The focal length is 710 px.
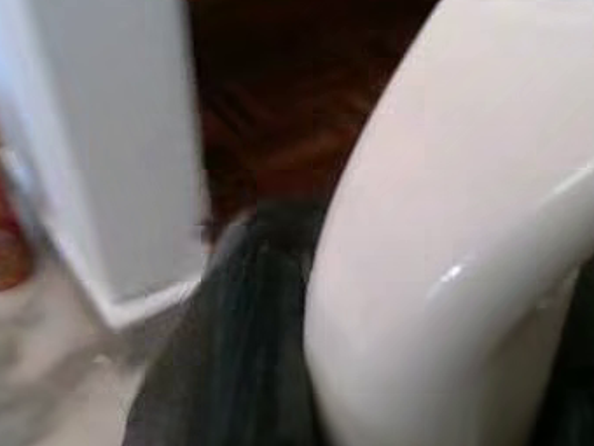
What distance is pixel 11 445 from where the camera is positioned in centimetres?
87.7

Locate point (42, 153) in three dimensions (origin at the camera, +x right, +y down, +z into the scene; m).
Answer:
(-0.299, -0.082, 0.844)

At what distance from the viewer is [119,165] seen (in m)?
0.790

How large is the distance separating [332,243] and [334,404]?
13mm

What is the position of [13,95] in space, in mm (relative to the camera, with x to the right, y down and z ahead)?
(-334, -150, 847)

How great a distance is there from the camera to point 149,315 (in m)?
0.910

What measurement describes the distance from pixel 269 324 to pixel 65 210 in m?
0.867

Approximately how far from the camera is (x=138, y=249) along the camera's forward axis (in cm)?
86.1

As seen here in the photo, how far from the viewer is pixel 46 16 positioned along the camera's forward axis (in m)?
0.646

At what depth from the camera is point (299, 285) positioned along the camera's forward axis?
65 mm

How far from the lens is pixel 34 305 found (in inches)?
40.91

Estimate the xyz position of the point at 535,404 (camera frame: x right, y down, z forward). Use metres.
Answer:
(0.021, 0.016, 0.060)

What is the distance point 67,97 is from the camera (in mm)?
713

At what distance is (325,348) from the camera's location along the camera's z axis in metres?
0.058
